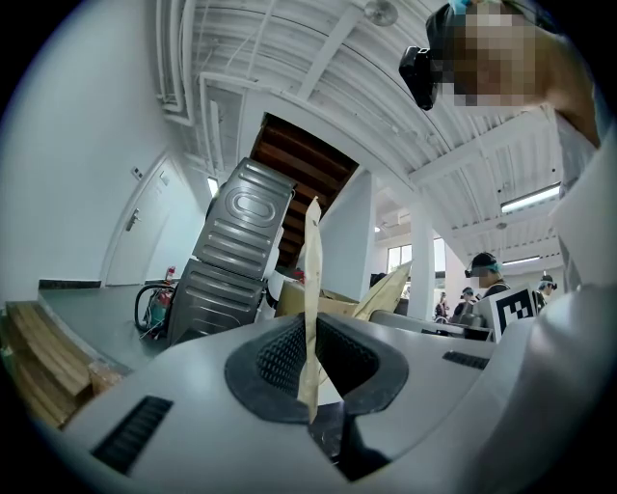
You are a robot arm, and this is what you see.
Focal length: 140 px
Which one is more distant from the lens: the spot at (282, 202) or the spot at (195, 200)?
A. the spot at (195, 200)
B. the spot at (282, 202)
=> A. the spot at (195, 200)
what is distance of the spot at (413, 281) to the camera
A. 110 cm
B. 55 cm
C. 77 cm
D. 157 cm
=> D. 157 cm
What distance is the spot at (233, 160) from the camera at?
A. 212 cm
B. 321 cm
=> A. 212 cm
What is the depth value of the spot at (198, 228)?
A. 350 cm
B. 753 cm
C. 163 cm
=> A. 350 cm
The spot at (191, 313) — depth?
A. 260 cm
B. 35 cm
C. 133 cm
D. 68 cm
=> D. 68 cm
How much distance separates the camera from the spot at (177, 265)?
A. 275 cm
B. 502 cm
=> A. 275 cm
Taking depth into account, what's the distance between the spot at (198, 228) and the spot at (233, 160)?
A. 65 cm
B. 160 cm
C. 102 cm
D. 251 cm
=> D. 251 cm
